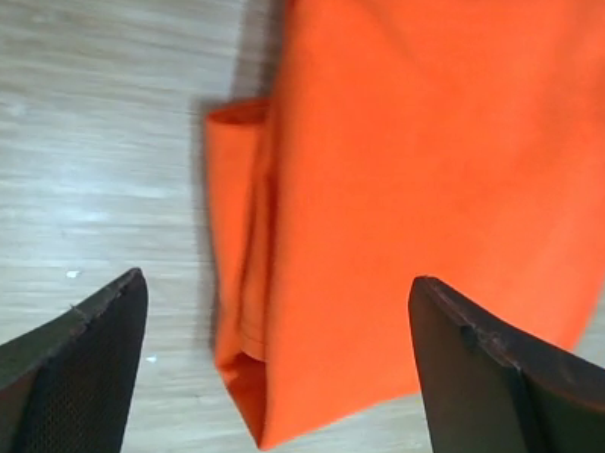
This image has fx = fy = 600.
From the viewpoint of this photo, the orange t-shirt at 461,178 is 26.6 centimeters away.
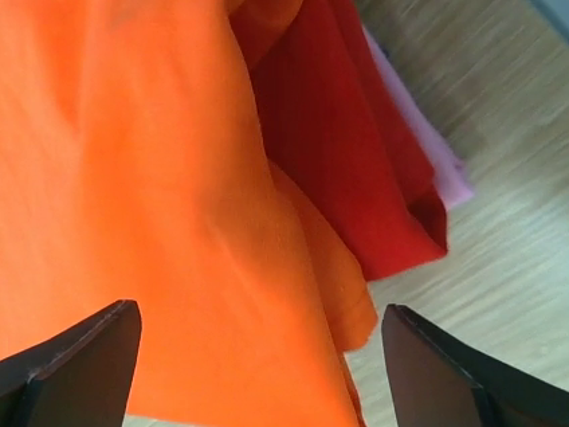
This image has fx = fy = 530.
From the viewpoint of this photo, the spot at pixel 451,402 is 9.3 centimeters away.
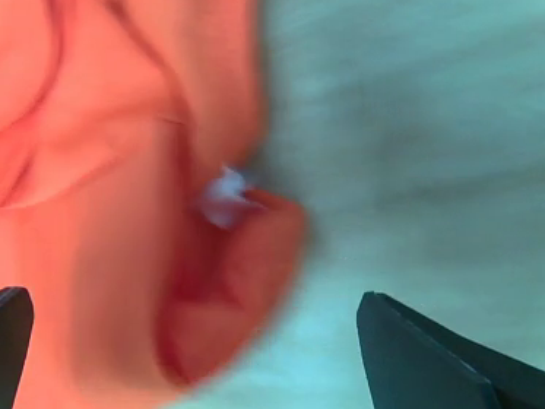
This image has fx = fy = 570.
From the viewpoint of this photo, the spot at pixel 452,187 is 16.5 centimeters away.
